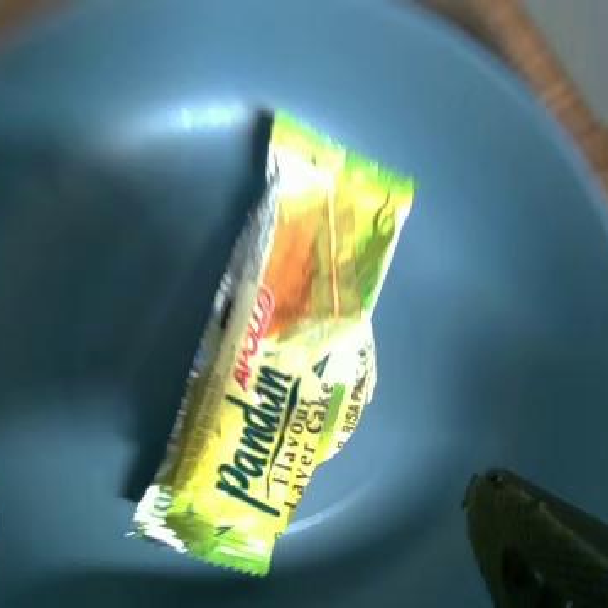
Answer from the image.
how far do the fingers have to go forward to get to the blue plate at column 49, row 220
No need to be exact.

around 9 cm

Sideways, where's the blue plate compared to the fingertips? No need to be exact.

left 5 cm

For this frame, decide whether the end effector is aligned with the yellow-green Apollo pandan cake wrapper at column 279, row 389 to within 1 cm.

no

